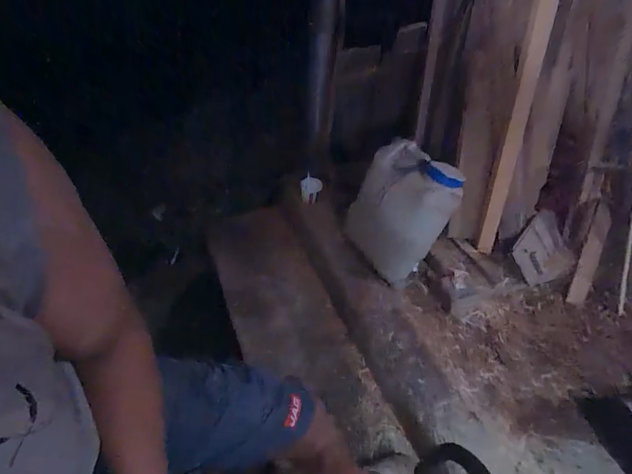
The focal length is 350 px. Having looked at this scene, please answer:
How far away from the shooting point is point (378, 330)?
3.585 ft

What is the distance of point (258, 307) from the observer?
1427mm

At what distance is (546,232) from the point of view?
125.6 cm

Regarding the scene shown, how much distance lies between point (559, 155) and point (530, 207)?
0.643 ft

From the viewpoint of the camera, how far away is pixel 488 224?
1226 mm

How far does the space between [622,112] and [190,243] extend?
6.049 feet

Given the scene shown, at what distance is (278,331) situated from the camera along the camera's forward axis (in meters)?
1.14

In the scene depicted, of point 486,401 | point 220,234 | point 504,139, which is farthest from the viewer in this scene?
point 220,234

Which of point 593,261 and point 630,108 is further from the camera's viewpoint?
point 593,261

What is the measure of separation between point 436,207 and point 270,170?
77.5cm

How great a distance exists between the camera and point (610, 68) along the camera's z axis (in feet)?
3.47

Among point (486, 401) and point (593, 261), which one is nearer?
point (486, 401)

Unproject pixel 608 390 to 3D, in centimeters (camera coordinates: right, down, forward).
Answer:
(86.5, 45.3, 103.7)

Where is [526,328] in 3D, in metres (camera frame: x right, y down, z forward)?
(0.688, 0.299, 1.148)

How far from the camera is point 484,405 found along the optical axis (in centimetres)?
100.0

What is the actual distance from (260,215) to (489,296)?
41.18 inches

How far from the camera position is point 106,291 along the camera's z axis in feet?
1.13

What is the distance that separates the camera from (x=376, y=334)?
3.554ft

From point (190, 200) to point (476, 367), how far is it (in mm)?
1490

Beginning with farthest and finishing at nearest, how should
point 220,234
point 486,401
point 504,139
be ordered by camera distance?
point 220,234
point 504,139
point 486,401

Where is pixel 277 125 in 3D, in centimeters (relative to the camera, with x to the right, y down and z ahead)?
(-13.3, -38.2, 120.0)

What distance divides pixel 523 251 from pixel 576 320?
10.83 inches
